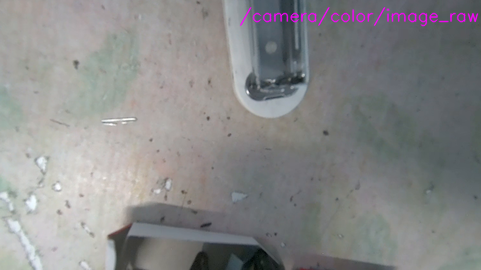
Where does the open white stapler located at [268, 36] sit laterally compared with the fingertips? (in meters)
right: 0.014 meters
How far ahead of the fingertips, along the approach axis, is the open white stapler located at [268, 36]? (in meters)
0.012 meters
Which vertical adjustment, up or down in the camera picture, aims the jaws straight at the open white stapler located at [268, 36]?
up
